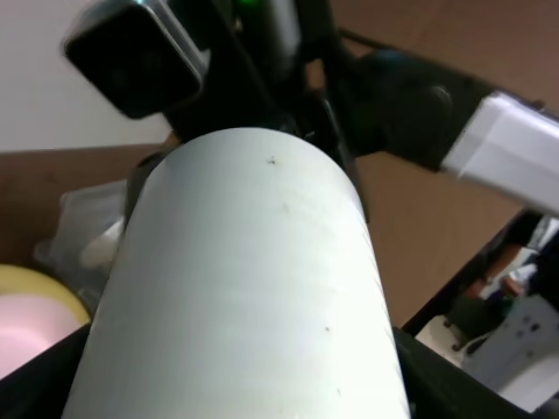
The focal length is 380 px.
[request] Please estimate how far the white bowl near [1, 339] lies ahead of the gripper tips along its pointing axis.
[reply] 22.3 centimetres.
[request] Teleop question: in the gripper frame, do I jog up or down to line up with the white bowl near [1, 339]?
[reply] Down.
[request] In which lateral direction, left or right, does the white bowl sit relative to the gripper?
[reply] Left.
